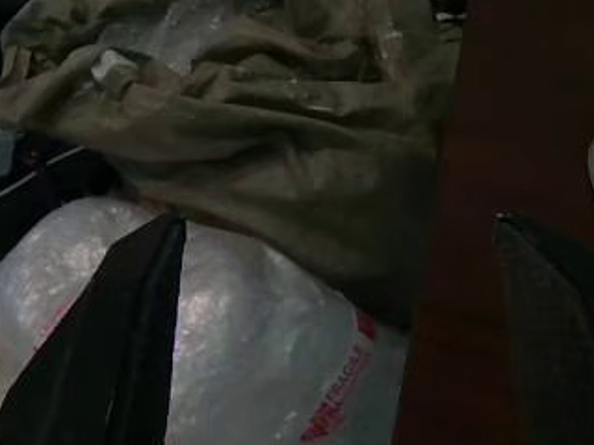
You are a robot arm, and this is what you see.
Find which of the surface at (x=388, y=217) and the surface at (x=450, y=223) lies farther from the camera. The surface at (x=388, y=217).
From the camera's viewpoint, is the surface at (x=524, y=377) closer in than the surface at (x=296, y=280)? Write 1 for yes and 0 for no. 1
Compare the depth of the surface at (x=119, y=397) and the surface at (x=323, y=418); which is closer to the camera? The surface at (x=119, y=397).
What is the depth value of the surface at (x=394, y=241) in meters? Approximately 0.851 m.
If I drew a straight line from the surface at (x=323, y=418) to the surface at (x=119, y=397), how long would it be in meters? Approximately 0.758 m.
